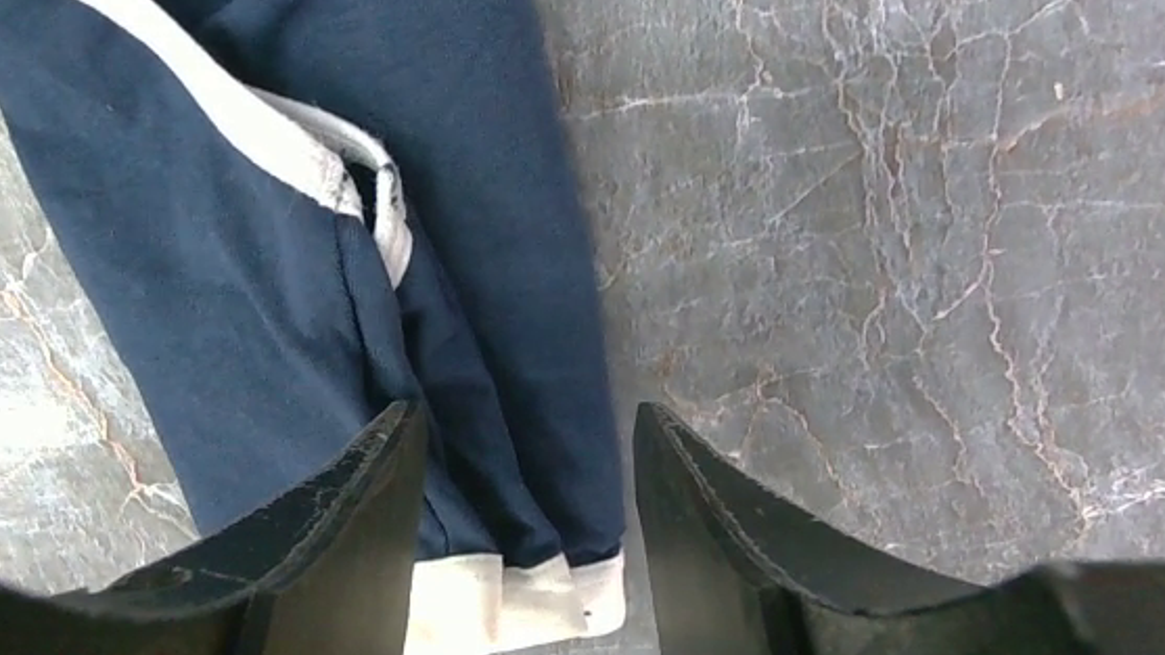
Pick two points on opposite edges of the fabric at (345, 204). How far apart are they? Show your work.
Actual size ≈ 8.9 cm
Edges: (69, 260), (565, 160)
Size in the image = √((565 - 69)² + (260 - 160)²) = 506 px
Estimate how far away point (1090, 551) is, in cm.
18.0
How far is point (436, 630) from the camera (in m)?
0.168
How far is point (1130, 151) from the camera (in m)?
0.143
